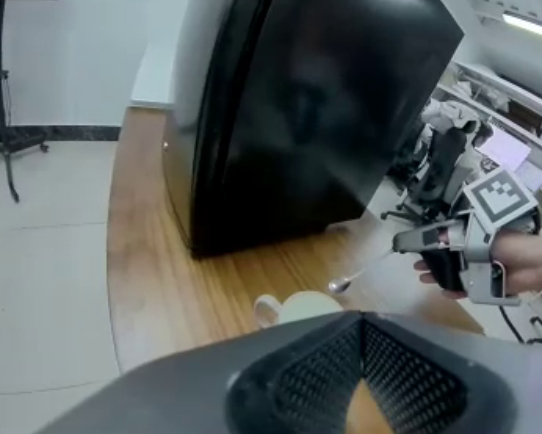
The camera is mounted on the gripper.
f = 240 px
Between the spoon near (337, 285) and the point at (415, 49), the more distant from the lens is the spoon near (337, 285).
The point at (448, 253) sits 24.4 cm from the camera.
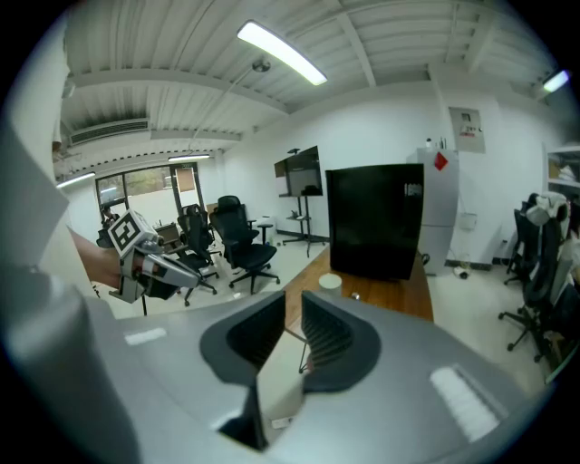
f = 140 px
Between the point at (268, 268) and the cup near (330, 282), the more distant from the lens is the point at (268, 268).
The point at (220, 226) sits 154.6 cm from the camera.
